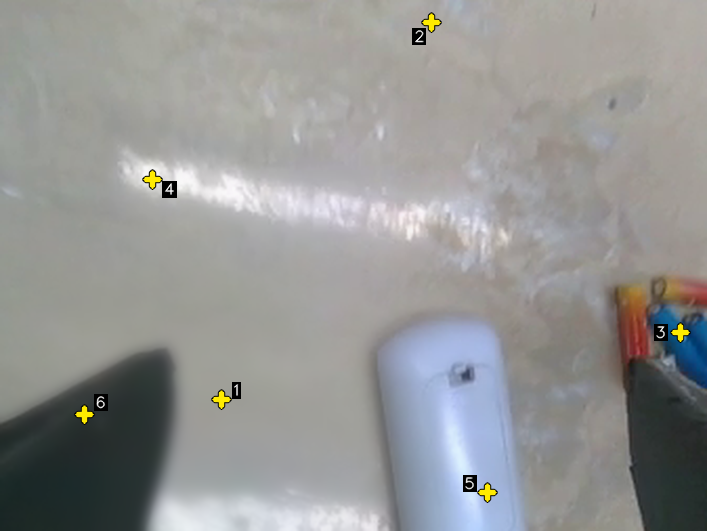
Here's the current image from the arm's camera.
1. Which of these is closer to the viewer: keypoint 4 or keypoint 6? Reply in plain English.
The nearer one is keypoint 6.
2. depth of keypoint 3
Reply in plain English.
It's roughly 32.0 cm from the lens.
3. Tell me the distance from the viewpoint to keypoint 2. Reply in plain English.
Depth: 29.8 cm.
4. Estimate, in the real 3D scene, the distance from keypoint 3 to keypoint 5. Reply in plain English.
~10.8 cm
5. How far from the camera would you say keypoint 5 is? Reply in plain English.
Close to 27.8 cm.
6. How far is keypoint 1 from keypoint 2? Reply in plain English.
They're about 15.3 cm apart.
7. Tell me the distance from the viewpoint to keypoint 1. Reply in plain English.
The camera is 27.4 cm from keypoint 1.
